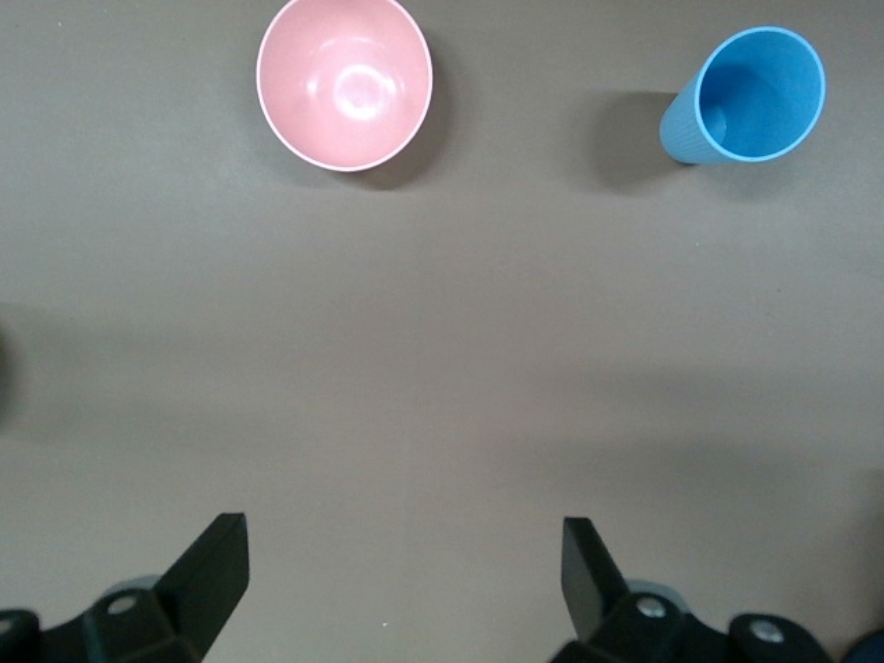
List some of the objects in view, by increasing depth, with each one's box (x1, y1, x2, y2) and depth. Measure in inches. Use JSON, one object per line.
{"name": "blue plastic cup", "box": [660, 26, 826, 164], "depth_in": 15.7}
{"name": "pink bowl", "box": [257, 0, 432, 171], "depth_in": 17.7}

